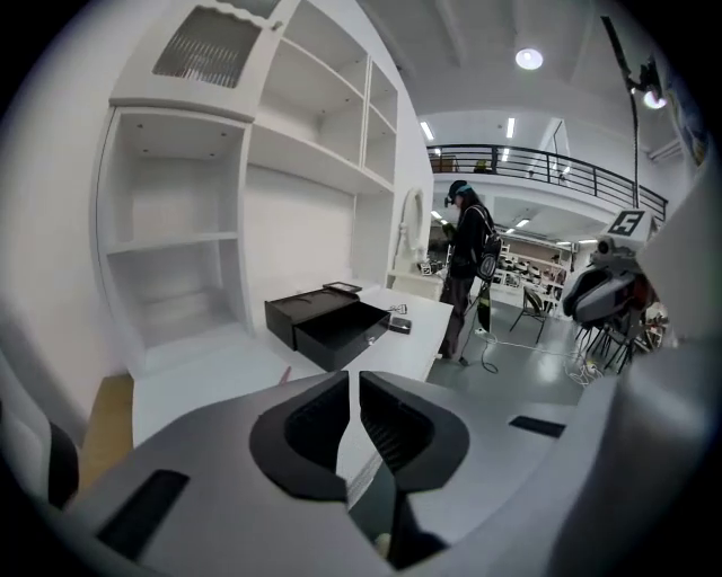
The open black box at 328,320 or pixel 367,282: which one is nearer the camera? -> the open black box at 328,320
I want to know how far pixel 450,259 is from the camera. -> about 131.8 centimetres
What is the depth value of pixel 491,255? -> about 110.2 centimetres
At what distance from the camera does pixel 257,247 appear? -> about 55.2 centimetres
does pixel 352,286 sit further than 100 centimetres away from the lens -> no
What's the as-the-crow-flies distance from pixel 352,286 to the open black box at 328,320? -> about 38.5 centimetres
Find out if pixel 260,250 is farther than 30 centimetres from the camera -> yes
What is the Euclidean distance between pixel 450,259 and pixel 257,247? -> about 137.5 centimetres
